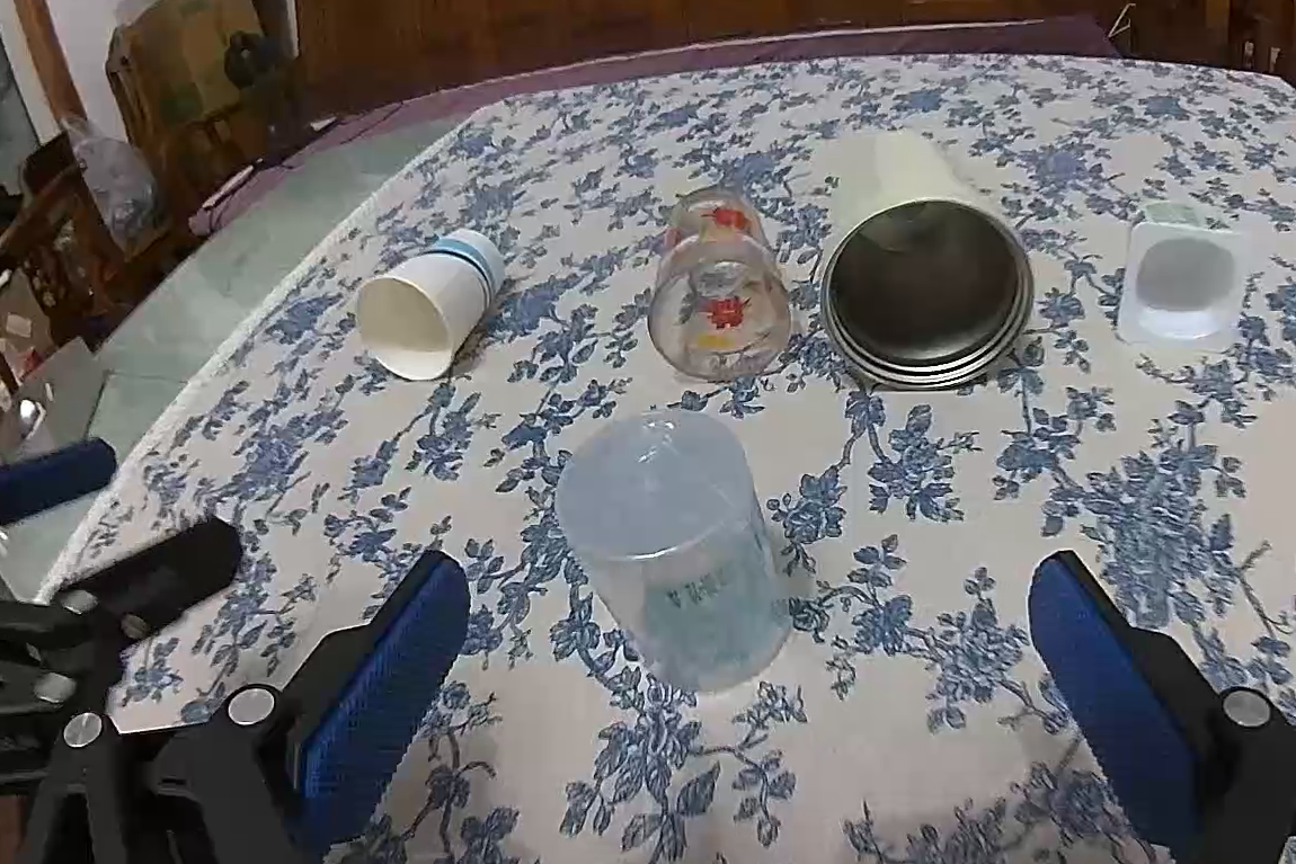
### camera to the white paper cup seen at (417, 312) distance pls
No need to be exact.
Relative to the camera, the white paper cup seen at (417, 312) sits at a depth of 360 mm.

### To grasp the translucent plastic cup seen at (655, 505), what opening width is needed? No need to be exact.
The breadth of the translucent plastic cup seen at (655, 505) is about 50 mm.

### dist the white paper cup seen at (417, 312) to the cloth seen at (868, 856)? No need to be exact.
Measured in 3D, the distance from the white paper cup seen at (417, 312) to the cloth seen at (868, 856) is 344 mm.

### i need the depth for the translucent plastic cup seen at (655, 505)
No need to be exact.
From the lens, the translucent plastic cup seen at (655, 505) is about 181 mm away.

